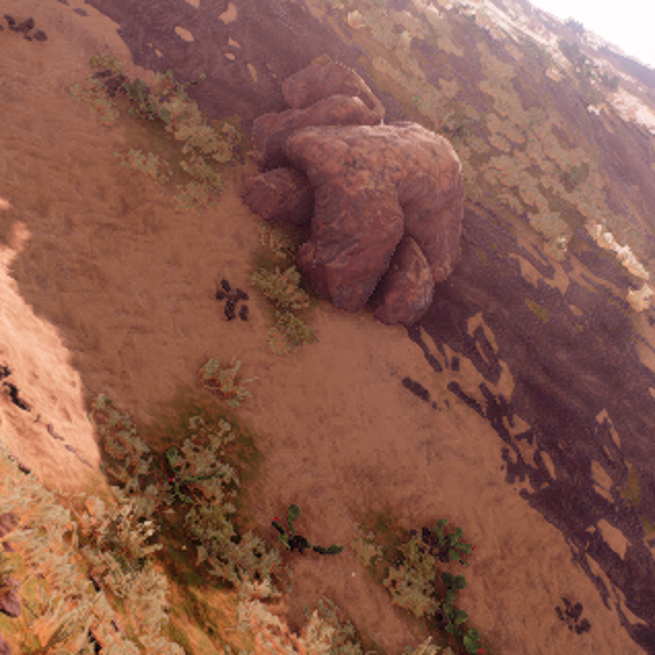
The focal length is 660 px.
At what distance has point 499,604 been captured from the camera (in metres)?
8.97

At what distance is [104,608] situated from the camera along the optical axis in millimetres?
3987

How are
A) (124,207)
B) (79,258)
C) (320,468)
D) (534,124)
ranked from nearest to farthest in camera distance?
(79,258) → (320,468) → (124,207) → (534,124)

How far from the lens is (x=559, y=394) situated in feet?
41.7

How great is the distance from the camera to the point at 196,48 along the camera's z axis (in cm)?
1324

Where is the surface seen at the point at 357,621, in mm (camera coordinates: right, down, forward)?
(296, 3055, 6800)

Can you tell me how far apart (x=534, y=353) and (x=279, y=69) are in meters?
7.88

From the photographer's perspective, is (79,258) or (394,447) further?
(394,447)

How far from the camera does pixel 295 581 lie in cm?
650

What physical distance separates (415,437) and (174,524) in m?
5.29

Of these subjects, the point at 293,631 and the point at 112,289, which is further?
the point at 112,289

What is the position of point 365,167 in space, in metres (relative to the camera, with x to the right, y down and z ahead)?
(0.61, -2.68, 11.24)

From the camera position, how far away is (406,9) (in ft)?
63.1

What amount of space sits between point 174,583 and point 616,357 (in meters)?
11.5

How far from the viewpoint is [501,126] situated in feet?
59.5

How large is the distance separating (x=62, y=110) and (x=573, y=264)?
11.1 meters

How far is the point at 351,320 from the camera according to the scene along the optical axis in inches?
439

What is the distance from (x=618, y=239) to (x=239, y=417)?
1370cm

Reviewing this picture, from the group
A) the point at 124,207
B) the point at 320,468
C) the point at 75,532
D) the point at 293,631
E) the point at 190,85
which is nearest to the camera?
the point at 75,532

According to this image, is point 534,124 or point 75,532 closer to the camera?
point 75,532

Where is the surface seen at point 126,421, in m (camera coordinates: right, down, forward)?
(-1.92, 0.90, 6.15)

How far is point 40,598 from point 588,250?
15034 mm

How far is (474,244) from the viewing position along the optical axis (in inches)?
550
